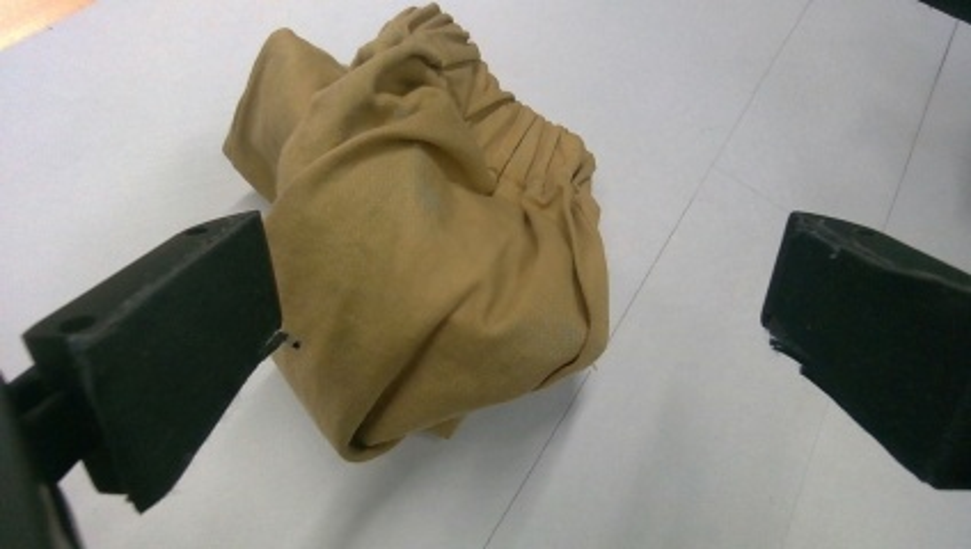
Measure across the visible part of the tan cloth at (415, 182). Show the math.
Actual size: about 11.1 cm
Opposite edges: (380, 37), (470, 410)
Size in pixels = sqrt((470 - 380)^2 + (410 - 37)^2) = 384 px
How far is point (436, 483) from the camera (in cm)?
17.6
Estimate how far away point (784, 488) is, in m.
0.192
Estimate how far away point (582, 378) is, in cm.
20.0
